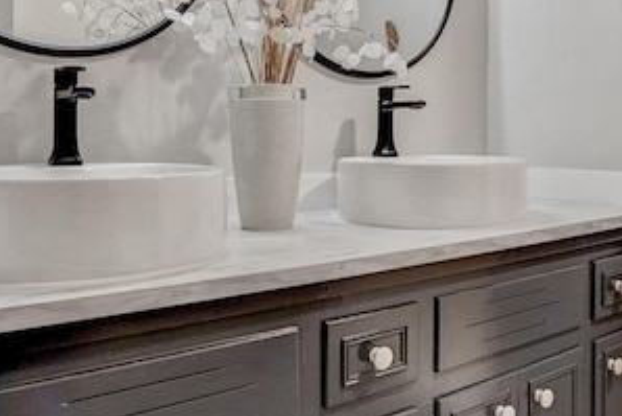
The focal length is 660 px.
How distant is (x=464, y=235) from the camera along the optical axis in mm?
1308

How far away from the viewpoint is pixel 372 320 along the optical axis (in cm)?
116

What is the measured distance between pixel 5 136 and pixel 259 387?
2.45 feet

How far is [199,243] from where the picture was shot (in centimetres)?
101

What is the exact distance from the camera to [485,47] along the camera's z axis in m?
2.14

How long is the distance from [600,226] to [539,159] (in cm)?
50

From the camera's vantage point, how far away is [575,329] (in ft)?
5.08

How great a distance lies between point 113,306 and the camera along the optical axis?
87cm

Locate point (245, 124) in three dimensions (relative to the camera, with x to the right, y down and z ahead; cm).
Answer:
(-14, -18, 140)

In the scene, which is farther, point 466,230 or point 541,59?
point 541,59

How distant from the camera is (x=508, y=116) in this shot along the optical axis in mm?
2081

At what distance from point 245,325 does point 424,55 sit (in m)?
1.25

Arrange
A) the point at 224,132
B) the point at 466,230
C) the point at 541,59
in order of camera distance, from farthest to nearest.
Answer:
the point at 541,59 > the point at 224,132 > the point at 466,230

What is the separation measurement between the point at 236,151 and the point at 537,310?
0.74m

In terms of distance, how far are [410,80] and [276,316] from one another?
1.13 meters

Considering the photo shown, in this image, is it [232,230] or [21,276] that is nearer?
[21,276]

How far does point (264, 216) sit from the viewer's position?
140 centimetres

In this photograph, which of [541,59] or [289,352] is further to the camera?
[541,59]

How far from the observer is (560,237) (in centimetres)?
143

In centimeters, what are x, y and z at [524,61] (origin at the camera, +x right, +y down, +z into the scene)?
(68, -46, 201)

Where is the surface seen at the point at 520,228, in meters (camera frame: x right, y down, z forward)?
(0.44, 0.04, 1.37)

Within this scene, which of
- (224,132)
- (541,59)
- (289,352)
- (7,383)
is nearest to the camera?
(7,383)

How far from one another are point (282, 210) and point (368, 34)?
71cm
